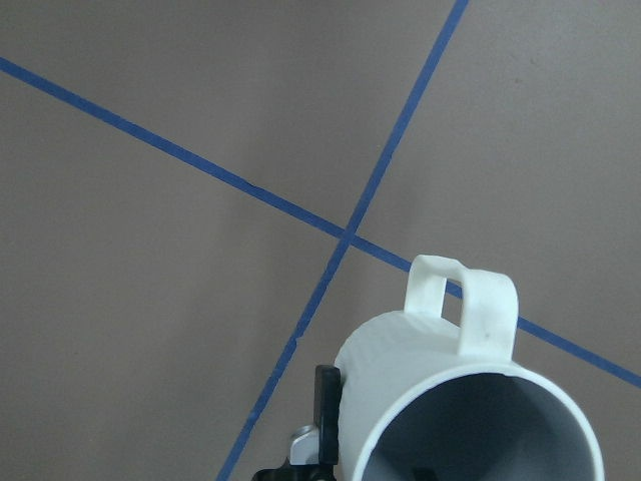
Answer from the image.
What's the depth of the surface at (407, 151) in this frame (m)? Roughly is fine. The surface at (407, 151) sits about 0.40 meters away.
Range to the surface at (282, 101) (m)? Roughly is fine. Somewhere near 0.40 meters.
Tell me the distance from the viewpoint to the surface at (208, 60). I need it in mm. The camera is 391 millimeters from the surface at (208, 60).
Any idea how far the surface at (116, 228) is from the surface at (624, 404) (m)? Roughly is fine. 0.49 meters or so.
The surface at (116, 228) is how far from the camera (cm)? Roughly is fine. I'd estimate 40 centimeters.
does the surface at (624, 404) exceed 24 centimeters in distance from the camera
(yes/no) yes
